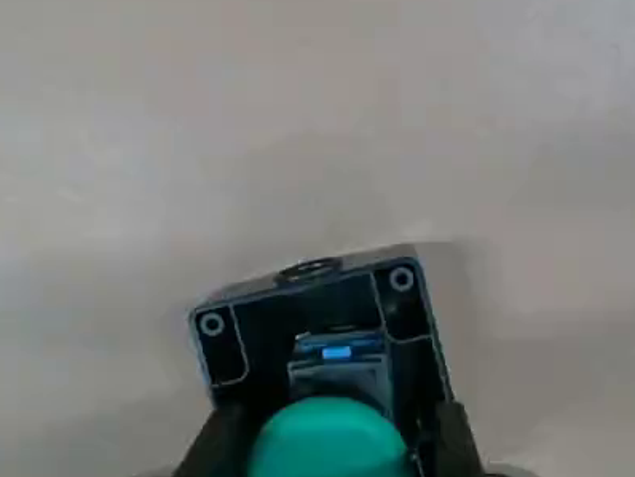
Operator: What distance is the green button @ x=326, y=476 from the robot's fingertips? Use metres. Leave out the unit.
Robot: 0.014
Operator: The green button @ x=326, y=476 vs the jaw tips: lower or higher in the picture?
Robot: lower
